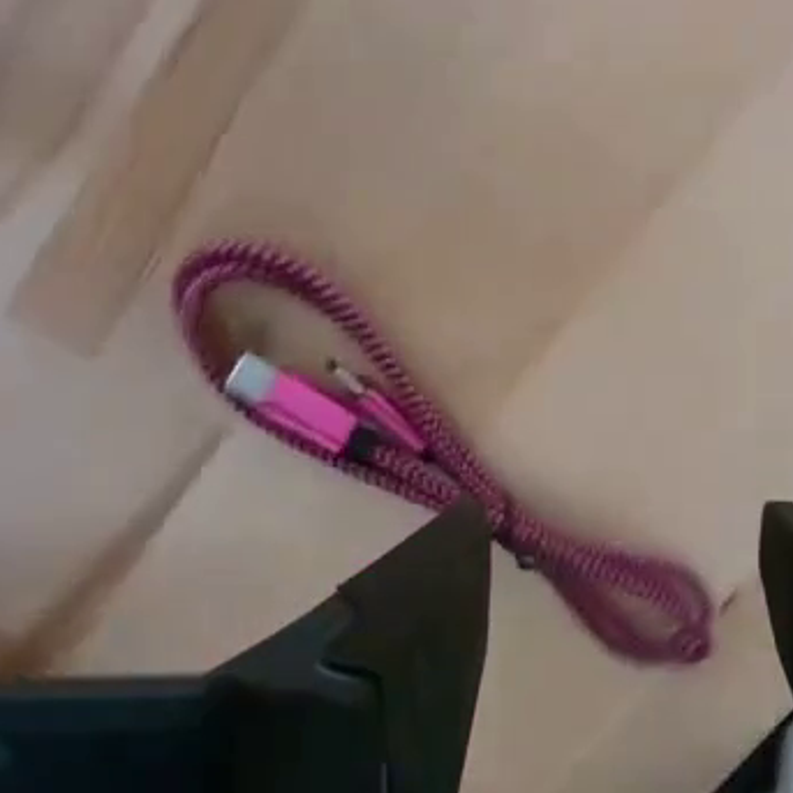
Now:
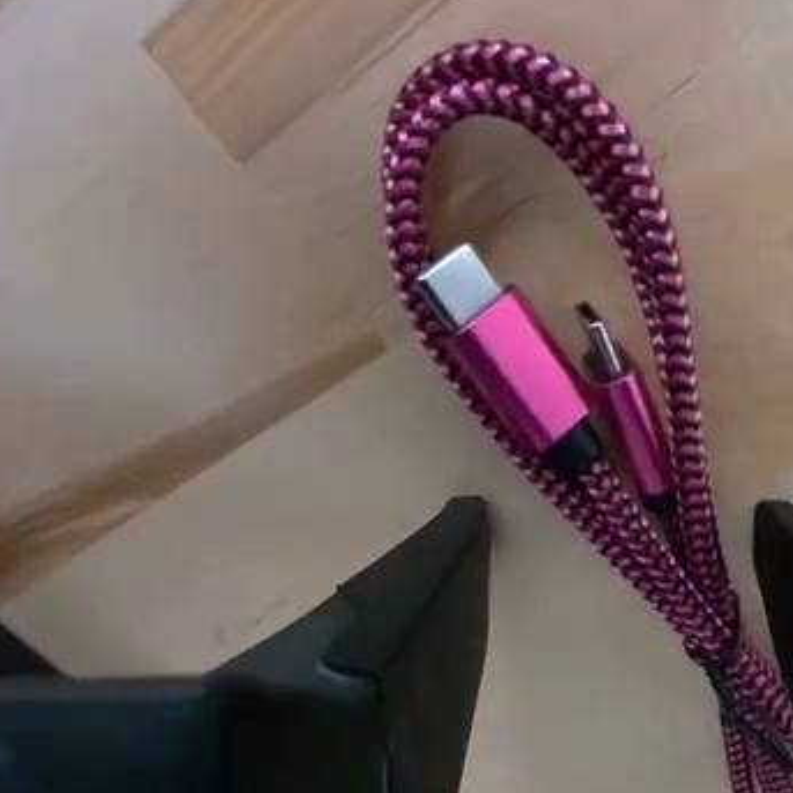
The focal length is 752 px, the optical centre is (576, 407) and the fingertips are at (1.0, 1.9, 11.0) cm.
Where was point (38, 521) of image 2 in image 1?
[43, 629]
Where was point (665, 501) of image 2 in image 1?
[429, 453]
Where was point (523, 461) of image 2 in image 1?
[334, 463]
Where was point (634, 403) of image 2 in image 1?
[382, 405]
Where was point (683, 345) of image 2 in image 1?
[389, 362]
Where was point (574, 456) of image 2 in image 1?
[361, 448]
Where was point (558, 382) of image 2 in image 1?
[332, 410]
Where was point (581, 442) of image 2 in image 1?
[362, 438]
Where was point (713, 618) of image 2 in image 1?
[482, 504]
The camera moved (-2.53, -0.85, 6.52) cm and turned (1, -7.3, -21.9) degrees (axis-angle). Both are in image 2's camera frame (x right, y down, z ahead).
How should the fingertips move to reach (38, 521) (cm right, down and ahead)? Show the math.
Same point in image 1: (43, 629)
Lens distortion: small
With the camera's turn undone = (43, 629) rotated by (-1, 7.3, 21.9) degrees = (131, 443)
Shift in x = 131 - 38 = 93 px
Pixels from centre = 131 - 576 = -445 px
Depth = (focal length * move right - pixels from centre * move ahead) / shift = (752 * (-2.53) - (-445) * 6.52) / 93 = (-1902.56 - (-2901.4)) / 93 = 998.84 / 93 = 10.7 cm
Right of the camera = (x - centre x) * depth / focal length = (38 - 576) * 10.7 / 752 = -7.7 cm
Down from the camera = (y - centre y) * depth / focal length = (521 - 407) * 10.7 / 752 = 1.6 cm
Offset = (right, down, depth) - fingertips = (-7.7, 1.6, 10.7) - (1.0, 1.9, 11.0) = (-8.7, -0.3, -0.3) cm
Would closing now pinch that exact spot? no
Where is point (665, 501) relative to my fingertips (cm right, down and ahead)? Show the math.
Same point in image 1: (429, 453)
Lens distortion: small
With the camera's turn undone = (429, 453) rotated by (-1, 7.3, 21.9) degrees = (515, 426)
Shift in x = 515 - 665 = -150 px
Pixels from centre = 515 - 576 = -61 px
Depth = (focal length * move right - pixels from centre * move ahead) / shift = (752 * (-2.53) - (-61) * 6.52) / (-150) = (-1902.56 - (-397.72)) / (-150) = -1504.84 / (-150) = 10.0 cm
Right of the camera = (x - centre x) * depth / focal length = (665 - 576) * 10.0 / 752 = 1.2 cm
Down from the camera = (y - centre y) * depth / focal length = (501 - 407) * 10.0 / 752 = 1.2 cm
Offset = (right, down, depth) - fingertips = (1.2, 1.2, 10.0) - (1.0, 1.9, 11.0) = (0.2, -0.7, -1.0) cm
Would closing now pinch that exact spot? yes
